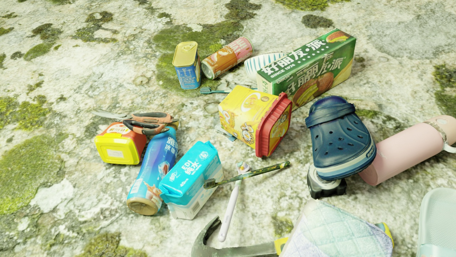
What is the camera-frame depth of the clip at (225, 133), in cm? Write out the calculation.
Opposite edges: (215, 125), (234, 140)
True size across the line of sight ≈ 5.4 cm
Apparent size = sqrt((234 - 215)^2 + (140 - 125)^2) = 24 px
Focal length ≈ 330 px
Distance from the camera = focal length * true size / apparent size = 330 * 5.4 / 24 = 74.3 cm
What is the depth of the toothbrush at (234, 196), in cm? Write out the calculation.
Opposite edges: (244, 161), (223, 241)
True size across the line of sight ≈ 14.8 cm
Apparent size = sqrt((244 - 223)^2 + (241 - 161)^2) = 83 px
Distance from the camera = focal length * true size / apparent size = 330 * 14.8 / 83 = 58.8 cm
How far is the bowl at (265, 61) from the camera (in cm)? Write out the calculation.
Opposite edges: (251, 79), (283, 52)
True size across the line of sight ≈ 10.2 cm
Apparent size = sqrt((283 - 251)^2 + (79 - 52)^2) = 42 px
Distance from the camera = focal length * true size / apparent size = 330 * 10.2 / 42 = 80.1 cm
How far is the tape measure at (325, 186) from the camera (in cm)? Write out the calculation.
Opposite edges: (307, 182), (346, 182)
True size across the line of sight ≈ 7.3 cm
Apparent size = 346 - 307 = 39 px
Distance from the camera = focal length * true size / apparent size = 330 * 7.3 / 39 = 61.8 cm
